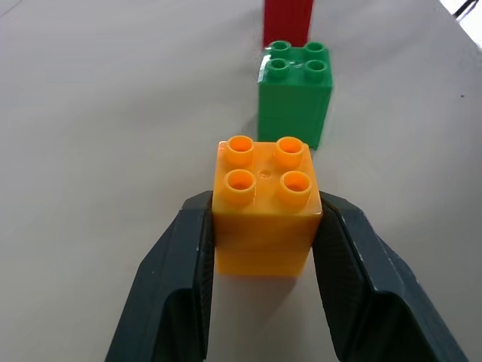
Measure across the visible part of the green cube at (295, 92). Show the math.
Actual size ≈ 3.1 cm
Endpoints: (258, 87), (330, 97)
Size in pixels = sqrt((330 - 258)^2 + (97 - 87)^2) = 73 px
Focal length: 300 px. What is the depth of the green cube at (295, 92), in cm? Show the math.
Distance from the camera = focal length * actual size / size in pixels = 300 * 3.1 / 73 = 12.7 cm
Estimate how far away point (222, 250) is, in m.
0.097
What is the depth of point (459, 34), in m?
0.216
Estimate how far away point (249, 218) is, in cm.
8.2
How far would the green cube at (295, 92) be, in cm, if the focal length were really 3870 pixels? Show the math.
Distance from the camera = focal length * actual size / size in pixels = 3870 * 3.1 / 73 = 164.3 cm
